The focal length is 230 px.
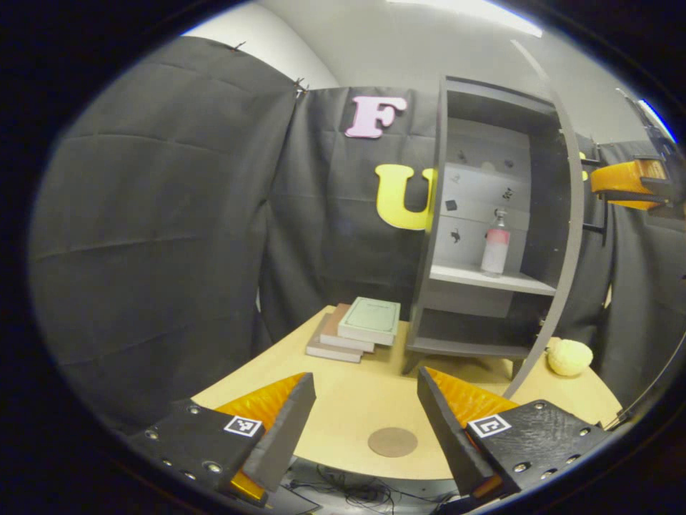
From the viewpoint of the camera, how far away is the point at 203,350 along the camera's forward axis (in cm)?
74.9

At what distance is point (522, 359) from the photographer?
432mm

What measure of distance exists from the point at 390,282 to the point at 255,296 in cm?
63.3

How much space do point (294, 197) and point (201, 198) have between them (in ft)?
1.44

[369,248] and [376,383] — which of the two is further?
[369,248]

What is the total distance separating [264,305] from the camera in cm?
109.5

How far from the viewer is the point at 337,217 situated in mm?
985

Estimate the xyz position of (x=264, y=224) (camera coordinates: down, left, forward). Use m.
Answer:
(-0.176, 0.376, 1.039)

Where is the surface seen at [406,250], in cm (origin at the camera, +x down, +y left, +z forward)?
(-3.3, -26.2, 92.1)

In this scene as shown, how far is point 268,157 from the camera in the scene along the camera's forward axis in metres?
0.98

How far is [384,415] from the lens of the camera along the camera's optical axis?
0.39m

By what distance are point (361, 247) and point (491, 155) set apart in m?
0.69

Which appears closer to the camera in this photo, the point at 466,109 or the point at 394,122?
the point at 466,109

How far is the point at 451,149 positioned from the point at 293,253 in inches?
32.92

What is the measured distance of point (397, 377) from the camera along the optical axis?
54.0 centimetres

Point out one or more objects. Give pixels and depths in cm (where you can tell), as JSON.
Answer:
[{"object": "cabinet", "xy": [482, 214], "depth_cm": 67.0}, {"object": "round table", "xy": [353, 400], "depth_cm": 44.6}, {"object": "bottle", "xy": [494, 247], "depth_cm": 48.4}, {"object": "coaster", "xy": [393, 442]}]

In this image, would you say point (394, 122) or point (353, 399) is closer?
point (353, 399)

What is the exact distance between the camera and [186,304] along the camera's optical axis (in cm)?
69.9
